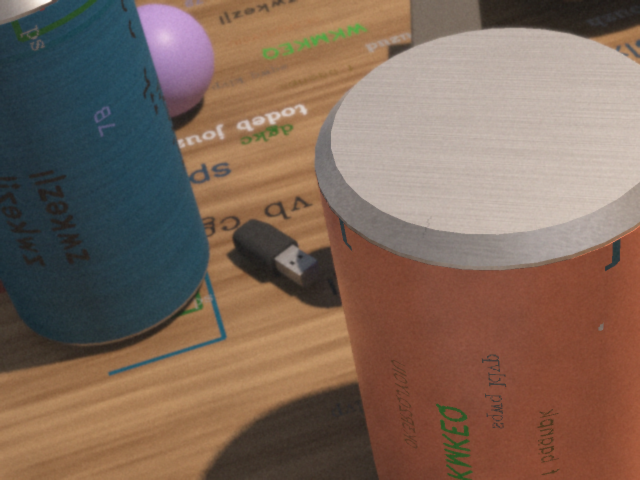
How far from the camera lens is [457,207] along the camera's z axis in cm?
20.2

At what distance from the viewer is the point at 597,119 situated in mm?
214

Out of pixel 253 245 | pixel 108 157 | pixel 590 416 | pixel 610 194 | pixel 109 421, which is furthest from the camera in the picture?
pixel 253 245

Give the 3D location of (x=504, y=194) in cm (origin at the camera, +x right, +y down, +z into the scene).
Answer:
(3.4, -0.8, 20.3)

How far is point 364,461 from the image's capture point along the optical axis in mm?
298

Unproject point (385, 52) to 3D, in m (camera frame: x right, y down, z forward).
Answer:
(0.026, -0.075, 0.439)

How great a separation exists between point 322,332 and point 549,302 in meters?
0.140

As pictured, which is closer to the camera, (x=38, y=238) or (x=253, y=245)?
(x=38, y=238)

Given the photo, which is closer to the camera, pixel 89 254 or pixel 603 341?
pixel 603 341

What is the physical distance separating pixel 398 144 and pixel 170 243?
13.0 centimetres

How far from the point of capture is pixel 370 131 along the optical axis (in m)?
0.222

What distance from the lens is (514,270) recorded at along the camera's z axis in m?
0.196

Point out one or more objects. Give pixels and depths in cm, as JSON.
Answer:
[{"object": "plug", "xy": [275, 252], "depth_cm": 34.8}]

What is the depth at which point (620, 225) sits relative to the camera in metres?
0.196

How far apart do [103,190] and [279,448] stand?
8.6cm

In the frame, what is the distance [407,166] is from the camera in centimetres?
21.3

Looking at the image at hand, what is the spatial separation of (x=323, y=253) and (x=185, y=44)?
0.330 ft

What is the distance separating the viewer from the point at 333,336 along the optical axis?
333 mm
